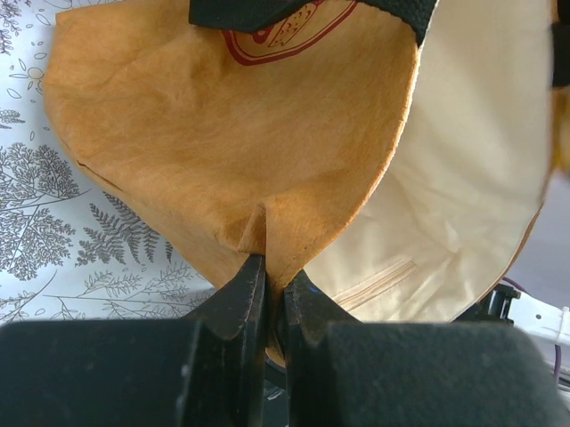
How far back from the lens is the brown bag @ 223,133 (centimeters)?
22.9 centimeters.
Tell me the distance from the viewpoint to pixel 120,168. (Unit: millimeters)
206 millimeters.
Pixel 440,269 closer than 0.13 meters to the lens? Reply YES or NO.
NO.
